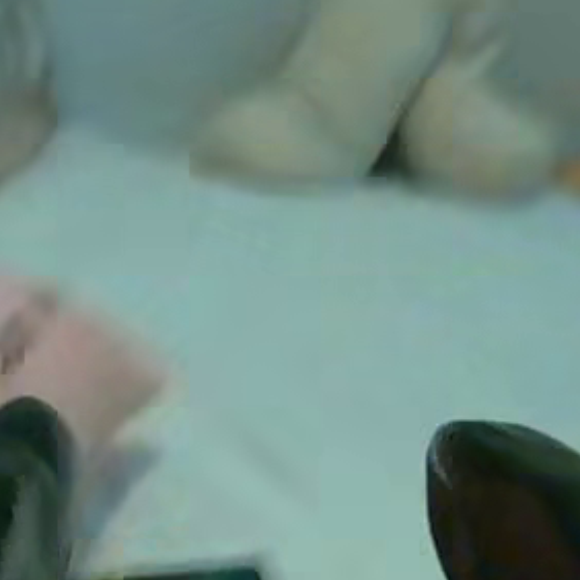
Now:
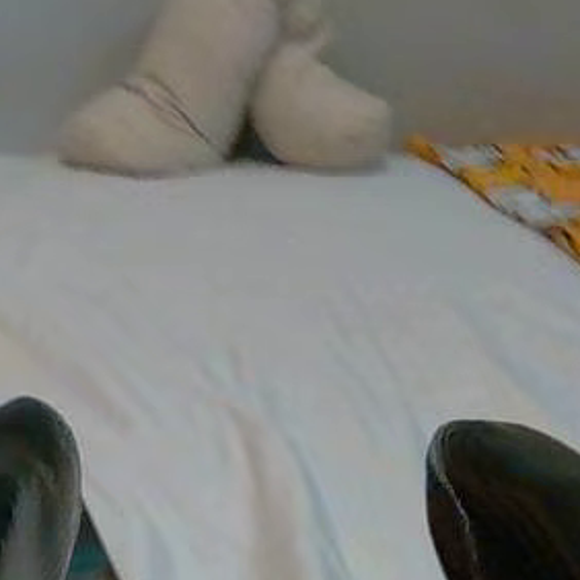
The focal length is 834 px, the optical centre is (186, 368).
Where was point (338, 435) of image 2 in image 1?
hidden
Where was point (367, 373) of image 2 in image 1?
hidden
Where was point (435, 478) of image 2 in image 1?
on the gripper
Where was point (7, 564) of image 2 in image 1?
on the gripper
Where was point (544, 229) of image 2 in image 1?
out of view
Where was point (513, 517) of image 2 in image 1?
on the gripper
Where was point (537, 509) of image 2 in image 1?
on the gripper
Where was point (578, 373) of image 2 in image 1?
out of view
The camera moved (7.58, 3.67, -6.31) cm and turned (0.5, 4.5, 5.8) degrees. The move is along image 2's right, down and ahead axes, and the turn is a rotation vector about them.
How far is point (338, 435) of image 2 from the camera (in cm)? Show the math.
Same point in image 1: hidden, so can't triangulate
Depth by eye ≈ 51.6 cm
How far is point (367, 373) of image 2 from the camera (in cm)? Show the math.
Same point in image 1: hidden, so can't triangulate
Depth by eye ≈ 60.0 cm
